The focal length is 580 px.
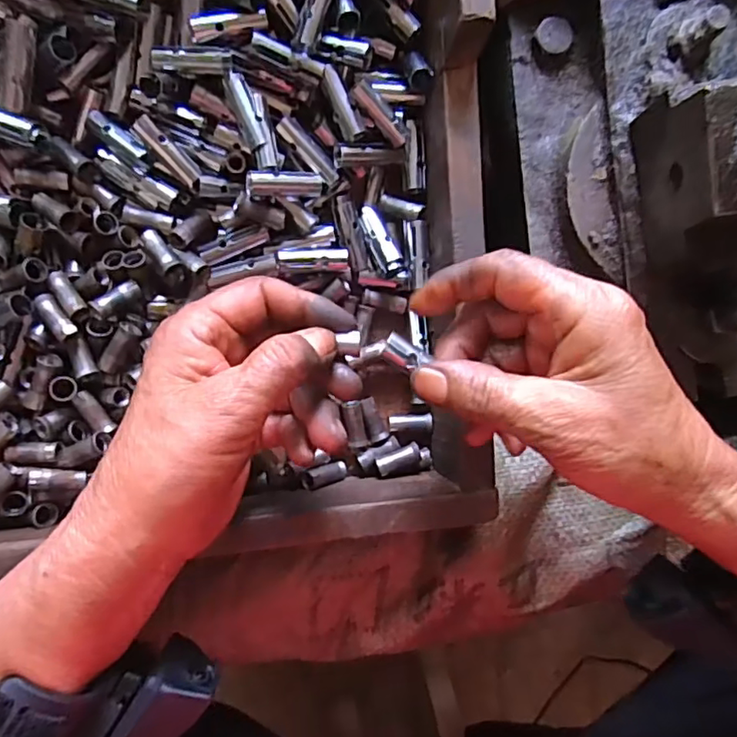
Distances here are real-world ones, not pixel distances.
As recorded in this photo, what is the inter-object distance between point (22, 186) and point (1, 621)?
0.647 feet

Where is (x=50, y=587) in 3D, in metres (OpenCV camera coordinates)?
(-0.111, 0.077, 0.200)

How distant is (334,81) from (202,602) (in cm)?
28.4

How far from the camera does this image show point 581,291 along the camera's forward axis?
0.21m

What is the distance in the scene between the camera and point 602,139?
11.36 inches

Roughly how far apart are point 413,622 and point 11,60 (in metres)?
0.35

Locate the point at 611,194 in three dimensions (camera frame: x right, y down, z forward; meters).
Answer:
(0.122, -0.087, 0.290)

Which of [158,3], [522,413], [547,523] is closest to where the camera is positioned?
[522,413]

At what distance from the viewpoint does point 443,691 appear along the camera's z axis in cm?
63.4

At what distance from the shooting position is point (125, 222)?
0.935ft

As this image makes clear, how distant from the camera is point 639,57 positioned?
0.927ft

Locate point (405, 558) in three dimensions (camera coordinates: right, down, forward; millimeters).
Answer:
(21, 108, 329)

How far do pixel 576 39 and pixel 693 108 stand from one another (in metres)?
0.09

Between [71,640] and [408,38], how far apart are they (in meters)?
0.31

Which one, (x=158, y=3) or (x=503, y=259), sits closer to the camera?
(x=503, y=259)

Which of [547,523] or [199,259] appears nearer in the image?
[199,259]

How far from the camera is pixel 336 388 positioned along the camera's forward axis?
0.24 meters

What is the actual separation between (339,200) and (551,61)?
0.13 meters

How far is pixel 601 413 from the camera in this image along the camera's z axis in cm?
20.6

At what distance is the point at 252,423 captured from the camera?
21.1 cm

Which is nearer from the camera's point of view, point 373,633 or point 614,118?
point 614,118

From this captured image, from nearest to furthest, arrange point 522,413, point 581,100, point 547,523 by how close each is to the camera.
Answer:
point 522,413
point 581,100
point 547,523

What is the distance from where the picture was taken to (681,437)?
205mm
